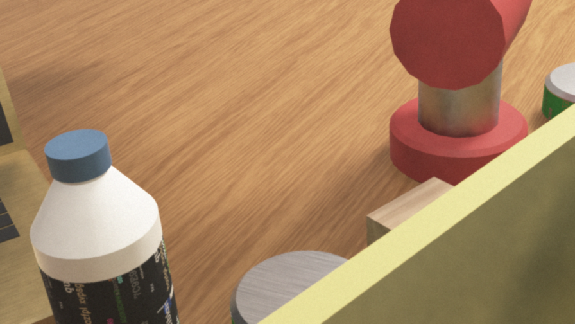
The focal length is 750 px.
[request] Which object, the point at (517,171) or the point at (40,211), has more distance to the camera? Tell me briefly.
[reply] Farther: the point at (40,211)
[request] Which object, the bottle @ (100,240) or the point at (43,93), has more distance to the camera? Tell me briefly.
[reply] Farther: the point at (43,93)
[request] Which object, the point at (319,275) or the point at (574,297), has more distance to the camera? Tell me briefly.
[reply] Farther: the point at (319,275)
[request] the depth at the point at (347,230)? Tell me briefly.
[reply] 0.534 meters from the camera.
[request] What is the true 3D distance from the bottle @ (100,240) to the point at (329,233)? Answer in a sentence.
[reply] I get 0.211 meters.
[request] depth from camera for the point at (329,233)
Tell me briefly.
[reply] Roughly 0.533 meters from the viewpoint.
